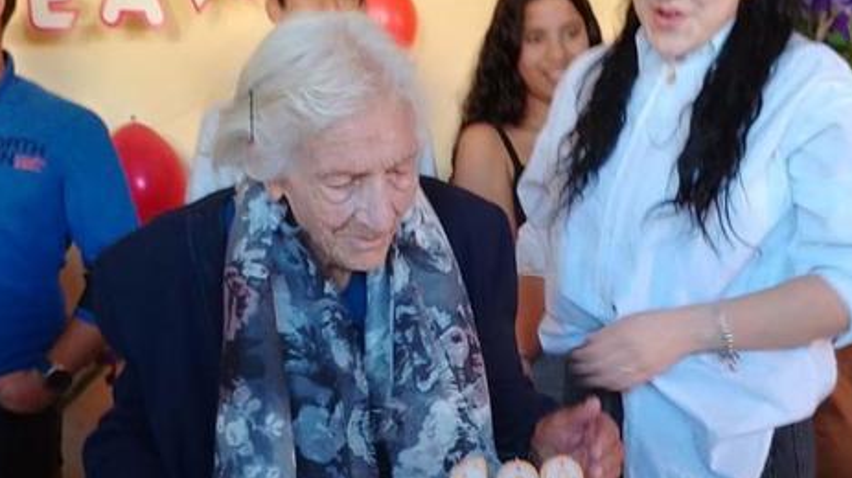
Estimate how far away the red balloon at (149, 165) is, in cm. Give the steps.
Edge pixels: (133, 120), (164, 212)
Real size: about 24.0 cm
Size in the image = sqrt((164 - 133)^2 + (212 - 120)^2) = 97 px
Focal length: about 1620 px
Depth = focal length * real size / size in the image = 1620 * 24.0 / 97 = 400.8 cm
